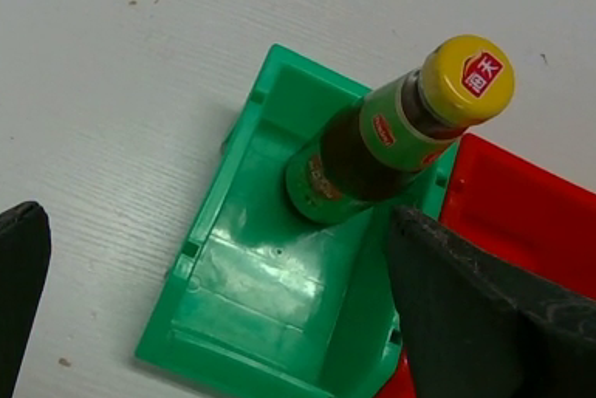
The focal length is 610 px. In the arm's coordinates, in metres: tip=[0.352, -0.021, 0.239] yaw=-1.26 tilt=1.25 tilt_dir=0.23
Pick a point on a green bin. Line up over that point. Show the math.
Green bin: pixel (265, 305)
Spot straight below the gripper: (143, 308)
Offset right in the picture ≈ 0.073 m
Offset up in the picture ≈ 0.003 m
Picture right, in the arm's axes = (cos(yaw), sin(yaw)) = (cos(-1.26), sin(-1.26)) = (0.306, -0.952)
Picture up, in the arm's axes = (-sin(yaw), cos(yaw)) = (0.952, 0.306)
Move = offset right * picture right + offset up * picture up = 0.073 * (0.306, -0.952) + 0.003 * (0.952, 0.306) = (0.025, -0.069) m
Goal = tip + move = (0.352, -0.021) + (0.025, -0.069) = (0.377, -0.090) m
Length of the move = sqrt(0.025^2 + (-0.069)^2) = 0.073 m
Lined up before the move (within 0.02 m)? 0.073 >= 0.02, so no
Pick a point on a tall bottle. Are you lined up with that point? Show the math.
Tall bottle: pixel (381, 143)
Spot straight below the gripper: (143, 308)
Offset right in the picture ≈ 0.089 m
Offset up in the picture ≈ 0.059 m
Picture right, in the arm's axes = (cos(yaw), sin(yaw)) = (cos(-1.26), sin(-1.26)) = (0.306, -0.952)
Picture up, in the arm's axes = (-sin(yaw), cos(yaw)) = (0.952, 0.306)
Move = offset right * picture right + offset up * picture up = 0.089 * (0.306, -0.952) + 0.059 * (0.952, 0.306) = (0.083, -0.067) m
Goal = tip + move = (0.352, -0.021) + (0.083, -0.067) = (0.435, -0.088) m
Length of the move = sqrt(0.083^2 + (-0.067)^2) = 0.107 m
Lined up (within 0.02 m)? 0.107 >= 0.02, so no
